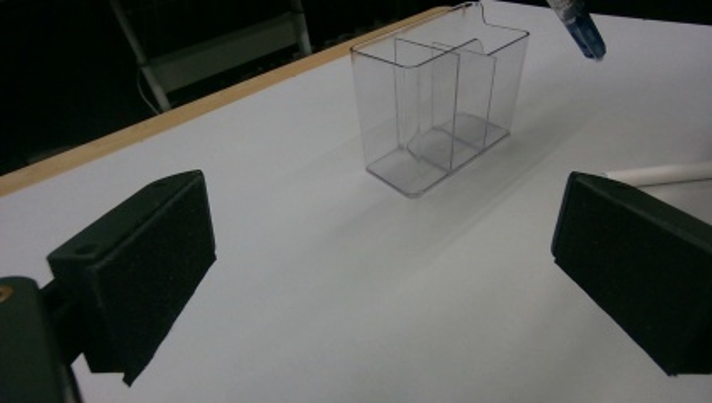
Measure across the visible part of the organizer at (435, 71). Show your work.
Physical span ≈ 13.3 cm
Edge pixels: (361, 130), (520, 68)
Span in the image = sqrt((520 - 361)^2 + (130 - 68)^2) = 171 px
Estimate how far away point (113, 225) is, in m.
0.07
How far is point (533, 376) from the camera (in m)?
0.18
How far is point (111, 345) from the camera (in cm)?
6.1
